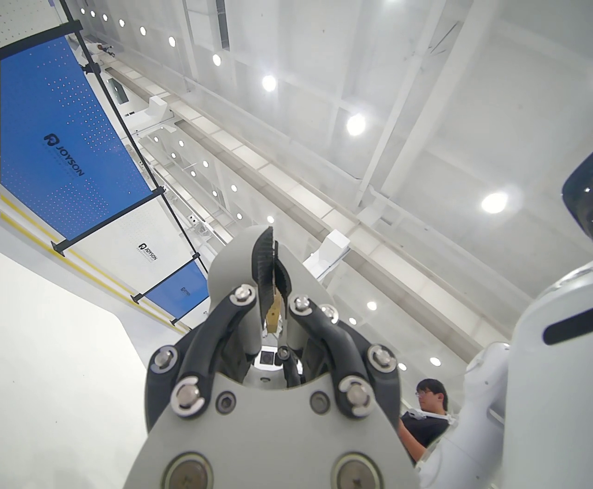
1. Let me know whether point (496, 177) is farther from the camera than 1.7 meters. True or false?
true
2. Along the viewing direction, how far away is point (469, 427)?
0.31 meters
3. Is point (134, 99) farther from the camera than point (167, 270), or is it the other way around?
point (134, 99)
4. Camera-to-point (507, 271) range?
4.12 meters
